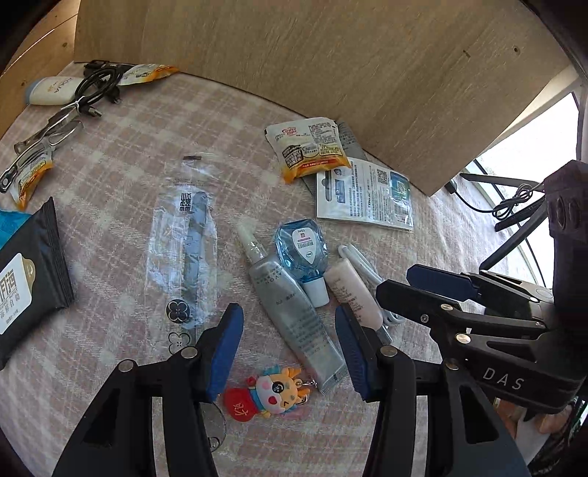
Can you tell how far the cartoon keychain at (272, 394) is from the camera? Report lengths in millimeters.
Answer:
It's 102mm away.
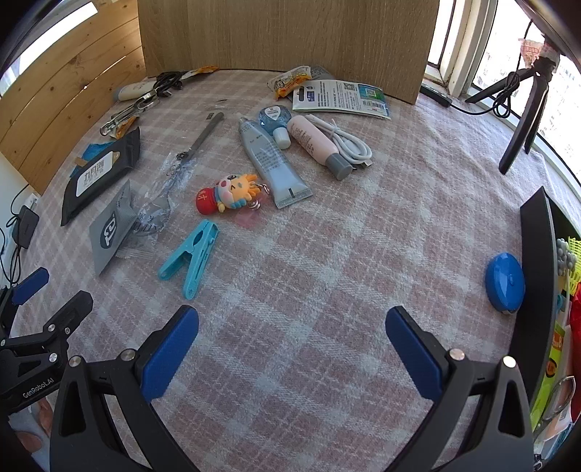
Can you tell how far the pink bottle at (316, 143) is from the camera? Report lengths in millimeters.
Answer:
It's 162mm away.
